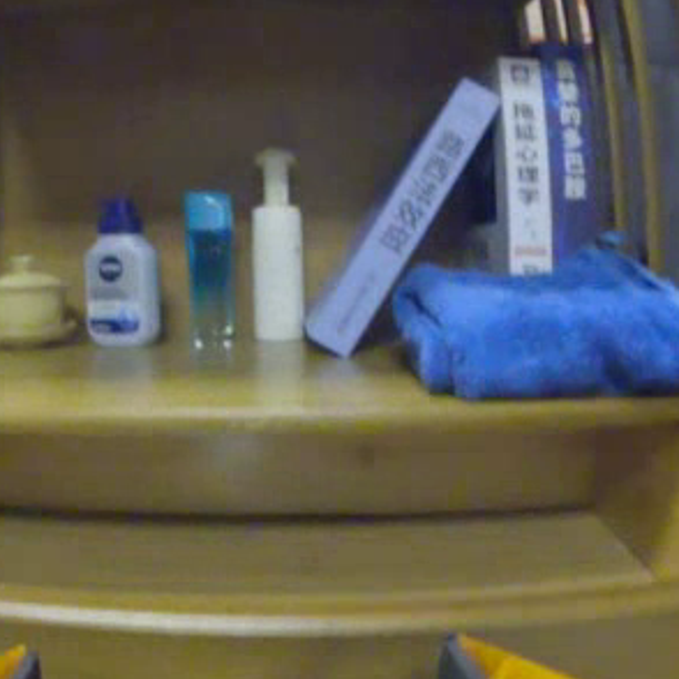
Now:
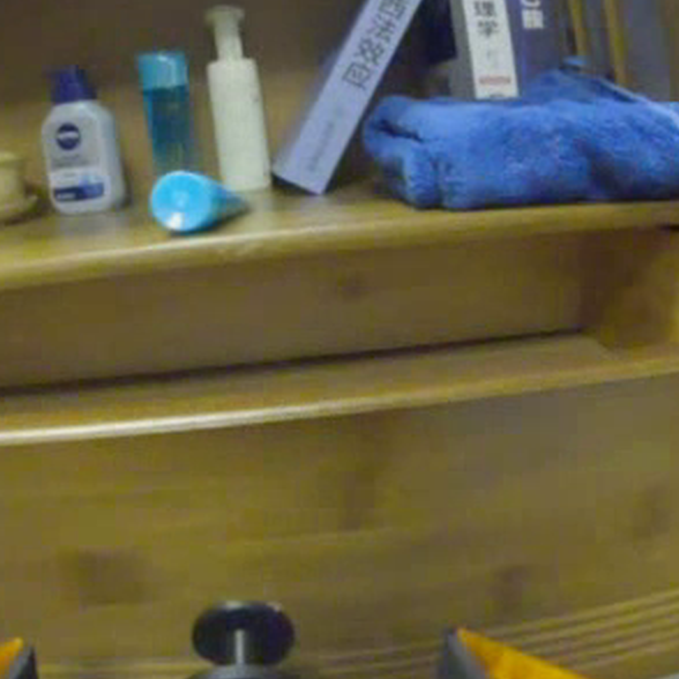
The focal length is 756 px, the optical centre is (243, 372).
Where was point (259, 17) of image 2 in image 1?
[309, 161]
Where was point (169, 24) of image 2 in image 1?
[222, 155]
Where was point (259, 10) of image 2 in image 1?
[310, 153]
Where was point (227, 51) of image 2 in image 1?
[274, 197]
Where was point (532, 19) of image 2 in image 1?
[573, 188]
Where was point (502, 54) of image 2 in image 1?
[540, 223]
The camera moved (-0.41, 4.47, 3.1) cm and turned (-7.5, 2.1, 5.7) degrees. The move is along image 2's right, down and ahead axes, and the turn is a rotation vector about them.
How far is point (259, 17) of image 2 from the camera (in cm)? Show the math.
In image 1: (309, 161)
Lens distortion: too large to triangulate
Estimated depth: about 60.7 cm
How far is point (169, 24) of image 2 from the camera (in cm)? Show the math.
In image 1: (222, 155)
Lens distortion: too large to triangulate
Estimated depth: about 60.9 cm
